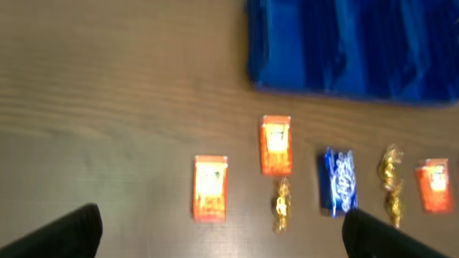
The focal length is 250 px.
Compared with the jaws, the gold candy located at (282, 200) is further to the right in the image.
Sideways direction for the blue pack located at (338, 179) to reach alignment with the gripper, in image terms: left.
